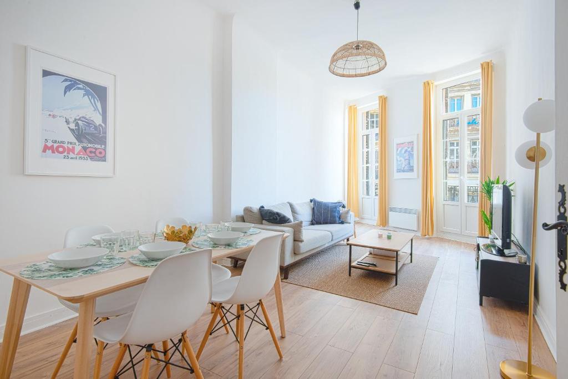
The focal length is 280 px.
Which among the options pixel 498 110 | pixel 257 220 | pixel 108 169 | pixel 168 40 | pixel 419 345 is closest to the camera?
pixel 419 345

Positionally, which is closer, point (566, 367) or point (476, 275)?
point (566, 367)

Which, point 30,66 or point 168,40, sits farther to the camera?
point 168,40

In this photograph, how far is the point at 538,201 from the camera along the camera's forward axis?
8.05ft

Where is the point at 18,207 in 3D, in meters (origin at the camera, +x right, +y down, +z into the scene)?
(-1.94, 0.13, 2.01)

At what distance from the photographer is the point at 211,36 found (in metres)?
3.56

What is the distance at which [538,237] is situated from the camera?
243 cm

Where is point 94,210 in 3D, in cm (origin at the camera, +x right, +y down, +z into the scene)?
(-167, 18, 242)

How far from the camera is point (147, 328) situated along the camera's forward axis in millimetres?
1142

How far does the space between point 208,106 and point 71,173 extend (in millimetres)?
1774

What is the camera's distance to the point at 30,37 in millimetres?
2041

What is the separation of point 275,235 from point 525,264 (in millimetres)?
2350

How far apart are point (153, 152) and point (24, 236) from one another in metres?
1.27

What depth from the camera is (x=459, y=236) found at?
5277mm

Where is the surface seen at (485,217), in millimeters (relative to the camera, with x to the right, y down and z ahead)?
(2708, 376, 3707)

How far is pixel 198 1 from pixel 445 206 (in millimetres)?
5454

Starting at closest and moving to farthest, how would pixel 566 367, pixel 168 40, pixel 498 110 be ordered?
1. pixel 566 367
2. pixel 168 40
3. pixel 498 110

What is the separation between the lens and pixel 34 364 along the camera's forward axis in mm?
1708

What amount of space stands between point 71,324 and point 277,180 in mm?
3259

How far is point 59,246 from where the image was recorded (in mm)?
2234

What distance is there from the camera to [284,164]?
16.5 feet

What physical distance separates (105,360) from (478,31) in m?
5.66

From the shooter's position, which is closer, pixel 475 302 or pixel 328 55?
pixel 475 302
